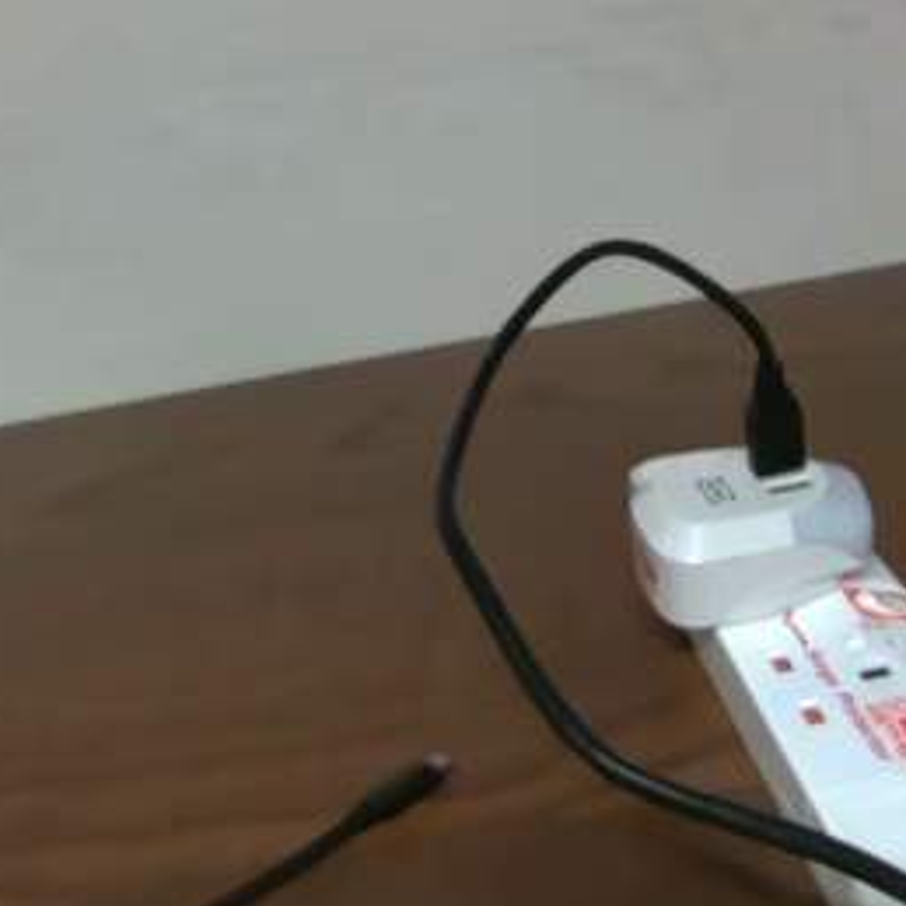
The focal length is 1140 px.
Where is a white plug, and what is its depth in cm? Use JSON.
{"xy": [746, 543], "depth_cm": 33.0}
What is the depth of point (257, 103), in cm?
54.5
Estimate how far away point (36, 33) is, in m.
0.52
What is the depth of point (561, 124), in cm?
56.4
